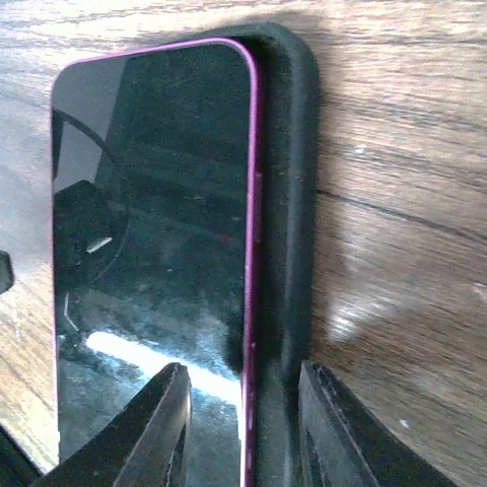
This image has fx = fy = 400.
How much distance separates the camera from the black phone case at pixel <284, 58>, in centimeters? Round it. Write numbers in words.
Nine centimetres.

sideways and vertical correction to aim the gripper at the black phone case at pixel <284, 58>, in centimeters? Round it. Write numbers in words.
One centimetre right, seven centimetres up.

